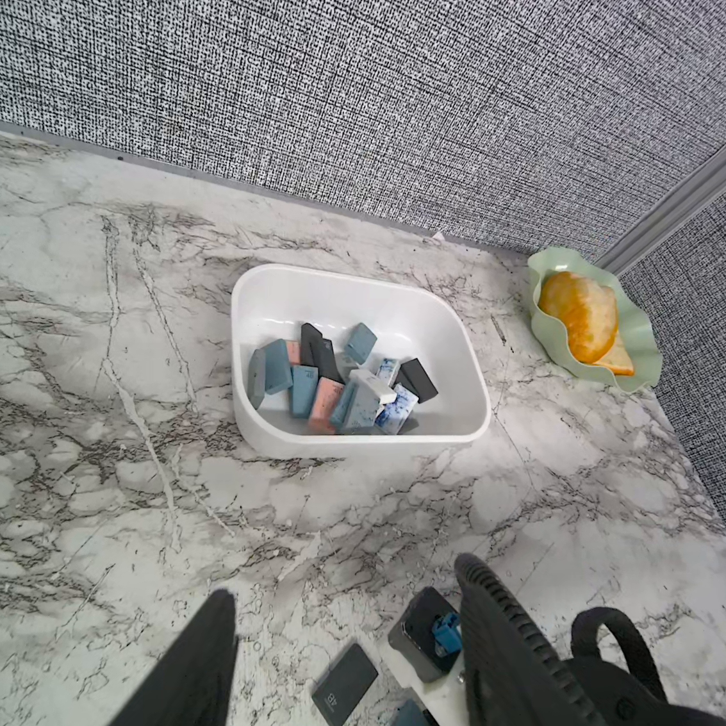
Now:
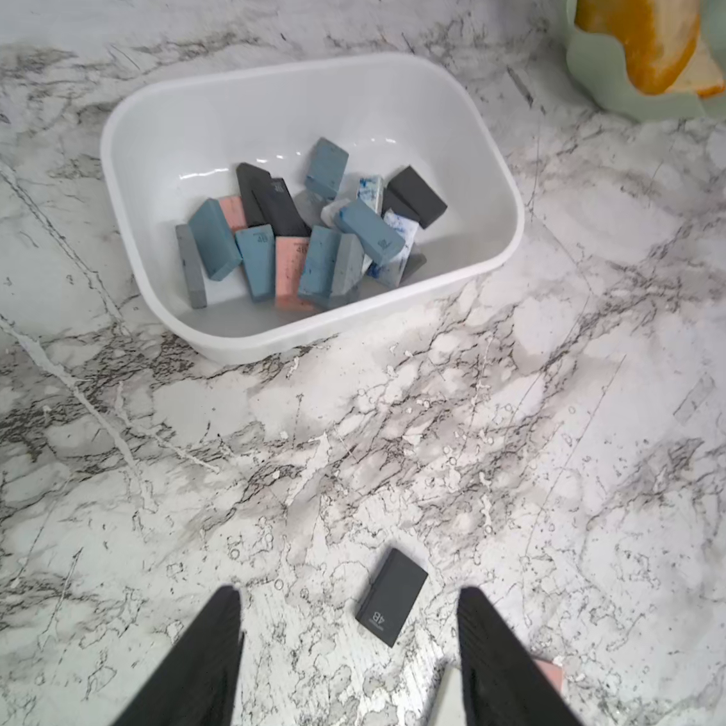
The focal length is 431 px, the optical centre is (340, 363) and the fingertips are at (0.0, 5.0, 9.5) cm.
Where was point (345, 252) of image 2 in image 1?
[364, 400]
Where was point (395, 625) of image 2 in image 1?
[343, 713]
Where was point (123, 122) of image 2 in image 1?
[252, 278]
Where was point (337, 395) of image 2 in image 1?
[334, 505]
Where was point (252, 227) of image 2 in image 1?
[304, 366]
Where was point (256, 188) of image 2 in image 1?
[313, 341]
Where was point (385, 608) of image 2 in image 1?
[338, 692]
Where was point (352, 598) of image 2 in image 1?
[313, 678]
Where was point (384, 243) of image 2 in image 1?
[391, 403]
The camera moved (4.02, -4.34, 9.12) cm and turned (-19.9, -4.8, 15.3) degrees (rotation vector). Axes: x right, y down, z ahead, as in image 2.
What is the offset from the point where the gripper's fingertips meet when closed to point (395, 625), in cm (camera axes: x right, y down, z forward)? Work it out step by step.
Same point in image 1: (343, 713)
Lens distortion: small
Corrected for the turn = (343, 713) rotated by (19.9, 4.8, -15.3) degrees = (435, 502)
Parallax in y = 502 − 625 = -123 px
Pixels from centre = 502 − 363 = 139 px
Depth = (focal length × move down − pixels from centre × move ahead) ÷ parallax = (431 × (-4.34) − 139 × 9.12) ÷ (-123) = (-1870.54 − 1267.68) ÷ (-123) = -3138.22 ÷ (-123) = 25.5 cm
Right of the camera ≈ 3.2 cm
Down from the camera ≈ 14.5 cm
From the fingertips = (right, down, depth) − fingertips = (3.2, 14.5, 25.5) − (0.0, 5.0, 9.5) = (3.2, 9.5, 16.0) cm
Between the fingers? no
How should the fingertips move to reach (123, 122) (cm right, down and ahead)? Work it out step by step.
Same point in image 1: (252, 278)
Lens distortion: small
Corrected for the turn = (252, 278) rotated by (19.9, 4.8, -15.3) degrees = (237, 135)
Parallax in x = 237 − 123 = 114 px
Pixels from centre = 237 − 340 = -103 px
Depth = (focal length × move right − pixels from centre × move ahead) ÷ parallax = (431 × 4.02 − (-103) × 9.12) ÷ 114 = (1732.62 − (-939.36)) ÷ 114 = 2671.98 ÷ 114 = 23.4 cm
Right of the camera ≈ -11.9 cm
Down from the camera ≈ -12.3 cm
From the fingertips = (right, down, depth) − fingertips = (-11.9, -12.3, 23.4) − (0.0, 5.0, 9.5) = (-11.9, -17.3, 13.9) cm
Between the fingers? no
